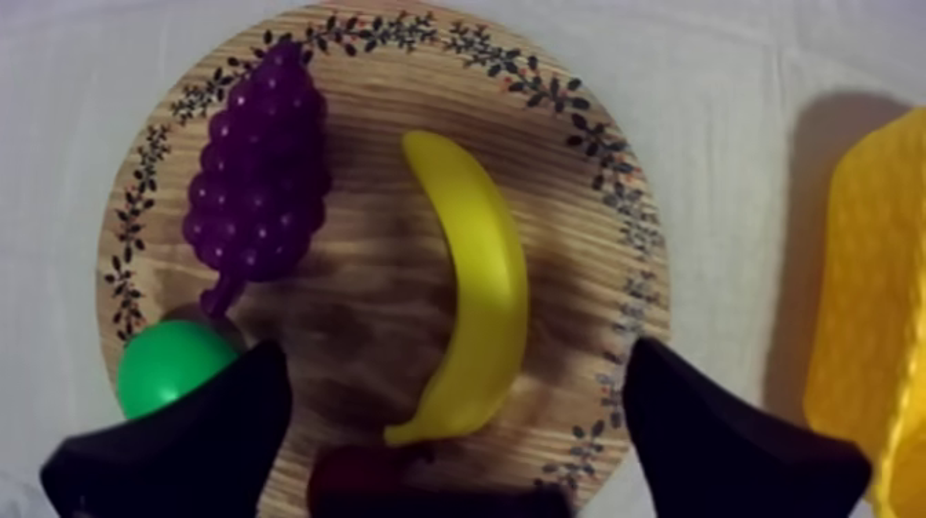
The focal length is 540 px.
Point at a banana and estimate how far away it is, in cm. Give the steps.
Location: (470, 382)
Edges: (452, 435), (469, 154)
Size in the image = √((469 - 452)² + (435 - 154)²) = 282 px
True size ≈ 12.5 cm
Depth = focal length × true size / size in the image = 540 × 12.5 / 282 = 23.9 cm
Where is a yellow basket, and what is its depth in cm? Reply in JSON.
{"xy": [866, 382], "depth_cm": 18.4}
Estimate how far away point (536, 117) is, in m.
0.244
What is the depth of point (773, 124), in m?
0.257
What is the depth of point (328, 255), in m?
0.254
